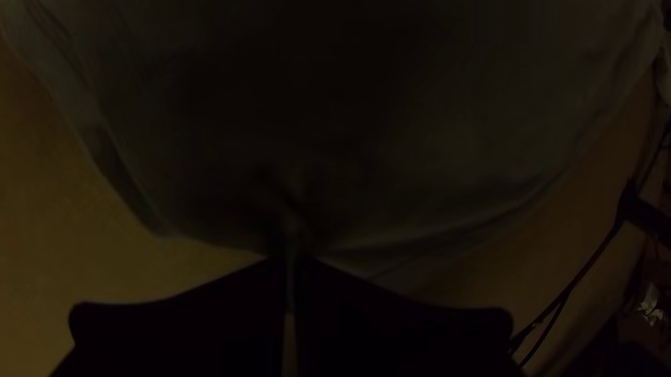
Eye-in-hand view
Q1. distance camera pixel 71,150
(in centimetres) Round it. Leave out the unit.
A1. 8

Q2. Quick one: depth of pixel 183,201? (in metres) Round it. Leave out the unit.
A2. 0.09

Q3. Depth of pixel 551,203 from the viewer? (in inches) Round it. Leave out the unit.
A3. 6

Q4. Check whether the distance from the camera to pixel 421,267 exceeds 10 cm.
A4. yes

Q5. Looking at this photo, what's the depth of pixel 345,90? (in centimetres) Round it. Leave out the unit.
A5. 9

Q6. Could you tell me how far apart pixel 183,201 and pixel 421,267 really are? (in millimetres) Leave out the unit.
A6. 101

